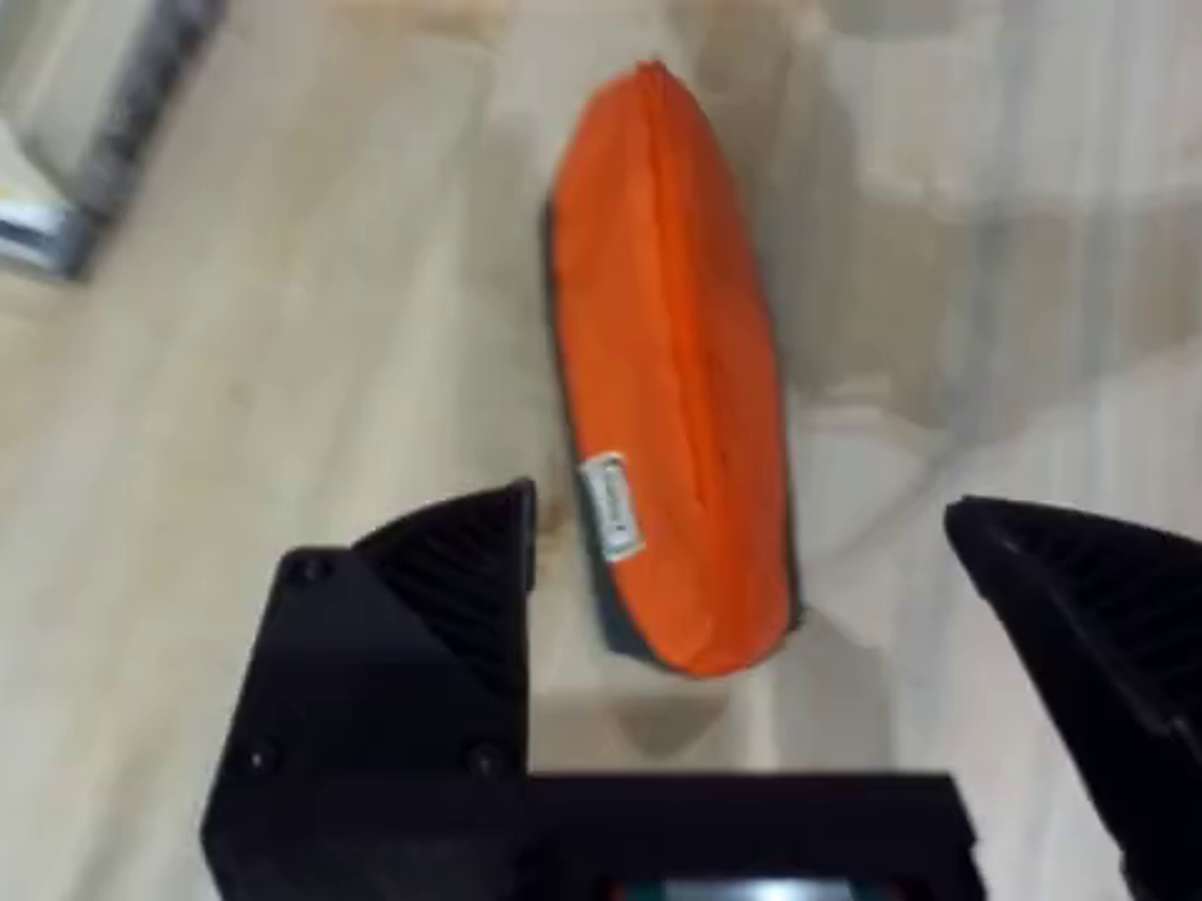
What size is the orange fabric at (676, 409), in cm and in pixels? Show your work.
Actual size ~ 22.2 cm
Edges: (621, 78), (720, 673)
Size in pixels = sqrt((720 - 621)**2 + (673 - 78)**2) = 603 px
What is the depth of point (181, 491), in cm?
37.8
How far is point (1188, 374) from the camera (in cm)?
39.5
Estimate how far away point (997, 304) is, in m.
0.405
